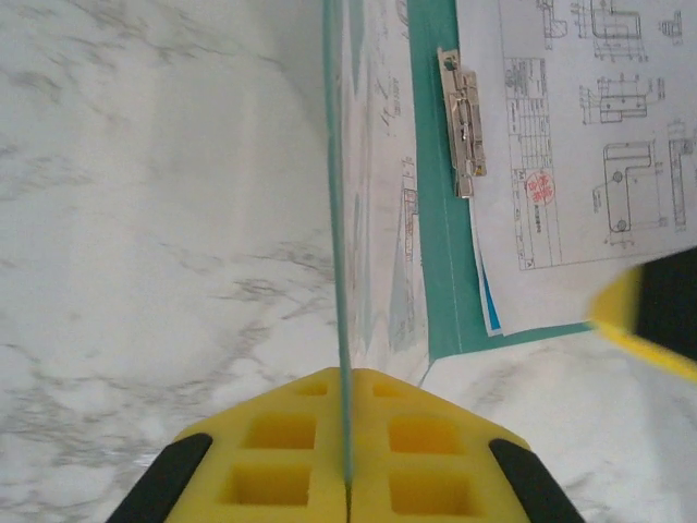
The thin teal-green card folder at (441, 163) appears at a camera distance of 283 millimeters.
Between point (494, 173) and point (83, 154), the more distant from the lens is point (494, 173).
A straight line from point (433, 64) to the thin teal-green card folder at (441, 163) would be 66 millimeters long.
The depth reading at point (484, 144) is 290 millimeters.
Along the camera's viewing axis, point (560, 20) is 302 millimeters out.
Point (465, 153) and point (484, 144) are 16 millimeters apart.
